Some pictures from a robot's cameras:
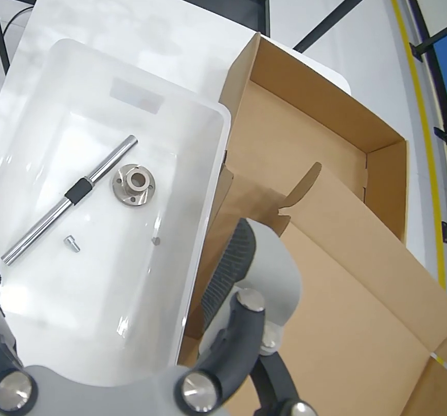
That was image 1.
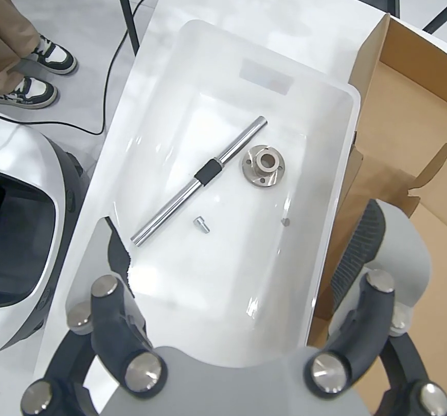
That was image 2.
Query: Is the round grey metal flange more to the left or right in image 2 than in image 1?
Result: Right.
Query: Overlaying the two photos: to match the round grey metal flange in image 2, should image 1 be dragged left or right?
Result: Right.
